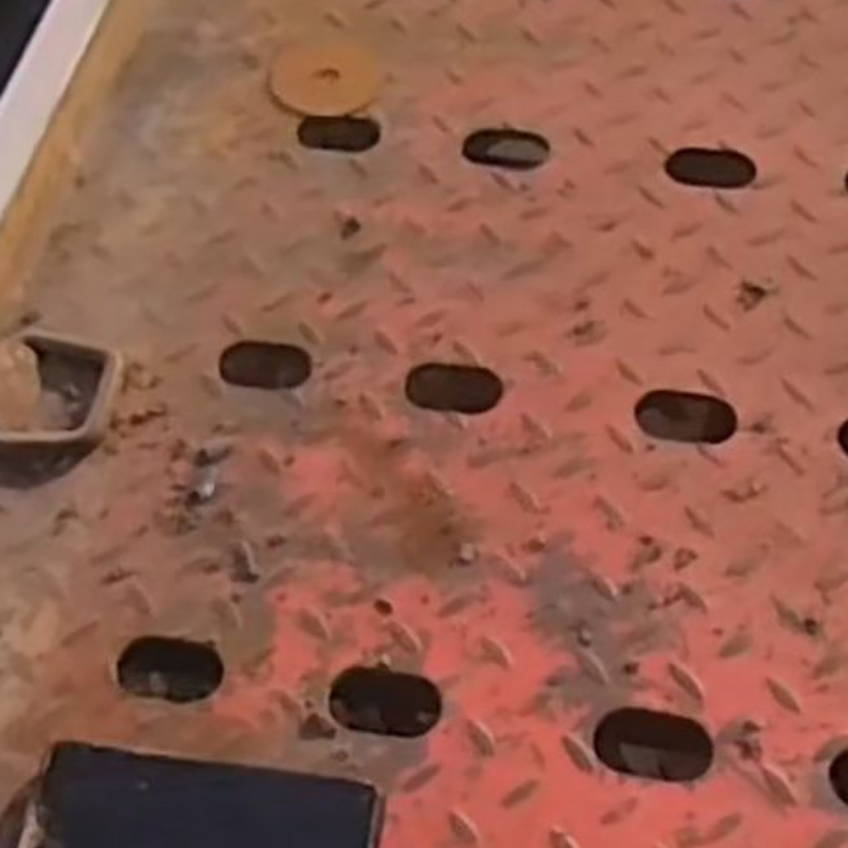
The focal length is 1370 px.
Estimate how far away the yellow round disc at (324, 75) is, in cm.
92.6
